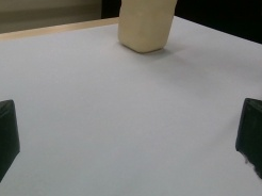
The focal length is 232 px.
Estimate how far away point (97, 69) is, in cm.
37.2
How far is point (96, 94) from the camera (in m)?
0.313
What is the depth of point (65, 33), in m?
0.497
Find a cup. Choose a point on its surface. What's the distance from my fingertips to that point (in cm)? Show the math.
Where the fingertips would meet: pixel (126, 106), depth ≈ 11.2 cm
Cup: pixel (145, 19), depth ≈ 40.1 cm
Ahead = object depth − fingertip depth = 40.1 − 11.2 = 28.9 cm
Right of the fingertips ≈ 6.2 cm
Down from the fingertips ≈ -13.3 cm
Total distance = √(ahead² + right² + down²) = √(28.9² + 6.2² + (-13.3)²) = 32.4 cm
